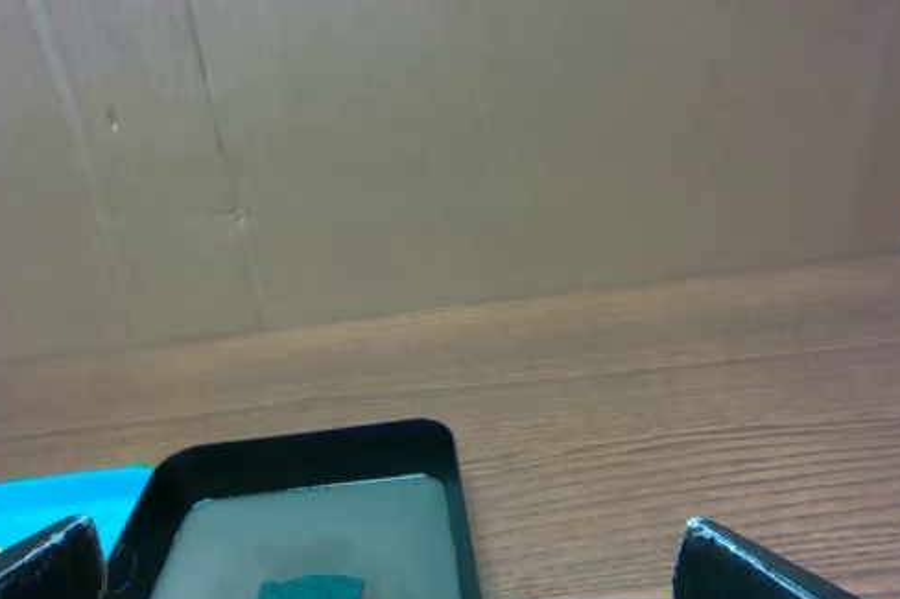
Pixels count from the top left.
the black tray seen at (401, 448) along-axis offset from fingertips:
24.2 cm
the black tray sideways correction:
right 0.8 cm
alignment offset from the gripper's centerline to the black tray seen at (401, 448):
right 0.8 cm and down 15.5 cm
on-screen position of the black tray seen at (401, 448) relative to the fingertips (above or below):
above
